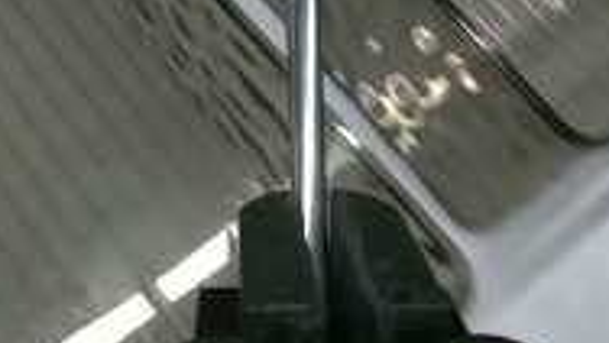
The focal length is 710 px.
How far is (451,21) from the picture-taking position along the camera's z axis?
0.180 meters

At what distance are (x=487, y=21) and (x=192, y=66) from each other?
4.62 inches

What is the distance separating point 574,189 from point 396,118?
0.072 metres

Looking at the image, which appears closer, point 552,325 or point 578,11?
point 552,325

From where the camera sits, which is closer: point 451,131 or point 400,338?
point 400,338

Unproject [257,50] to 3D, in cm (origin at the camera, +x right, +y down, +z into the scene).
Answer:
(-1.2, -3.0, 17.3)

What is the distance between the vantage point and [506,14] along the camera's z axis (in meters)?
0.274

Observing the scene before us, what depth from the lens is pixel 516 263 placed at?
0.239 metres

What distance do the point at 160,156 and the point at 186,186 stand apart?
0.014 meters

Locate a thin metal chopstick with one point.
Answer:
[306,8]

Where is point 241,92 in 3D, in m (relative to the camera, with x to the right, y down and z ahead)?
(-0.018, -0.022, 0.199)

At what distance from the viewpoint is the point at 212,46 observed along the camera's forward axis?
197 millimetres

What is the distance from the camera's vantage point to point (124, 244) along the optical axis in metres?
0.222

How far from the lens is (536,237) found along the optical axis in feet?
0.799

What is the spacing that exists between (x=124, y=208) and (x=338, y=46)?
0.290 ft

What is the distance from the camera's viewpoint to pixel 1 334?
207 mm

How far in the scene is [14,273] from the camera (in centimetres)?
21.4

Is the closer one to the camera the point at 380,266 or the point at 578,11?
the point at 380,266
